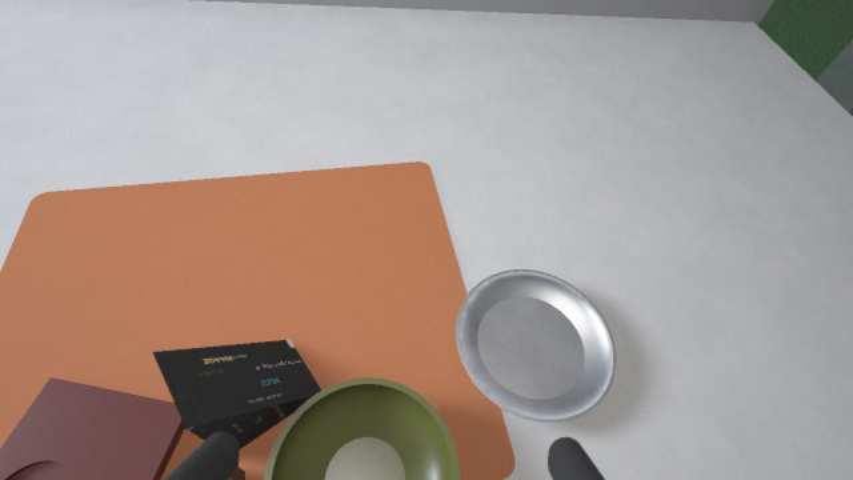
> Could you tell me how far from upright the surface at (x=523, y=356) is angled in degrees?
Around 90°.
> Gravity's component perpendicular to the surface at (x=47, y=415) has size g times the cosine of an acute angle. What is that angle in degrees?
Around 0°.
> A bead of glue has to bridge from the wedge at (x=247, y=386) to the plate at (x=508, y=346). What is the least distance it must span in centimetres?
Around 10.9 cm.
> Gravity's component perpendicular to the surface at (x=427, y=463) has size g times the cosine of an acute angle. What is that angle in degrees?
Around 30°.
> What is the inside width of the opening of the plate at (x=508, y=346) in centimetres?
Around 12.8 cm.
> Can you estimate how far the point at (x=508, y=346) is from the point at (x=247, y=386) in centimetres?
Around 20.4 cm.
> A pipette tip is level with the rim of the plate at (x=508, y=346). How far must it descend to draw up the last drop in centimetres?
Around 1.4 cm.
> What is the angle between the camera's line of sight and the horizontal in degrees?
Around 53°.
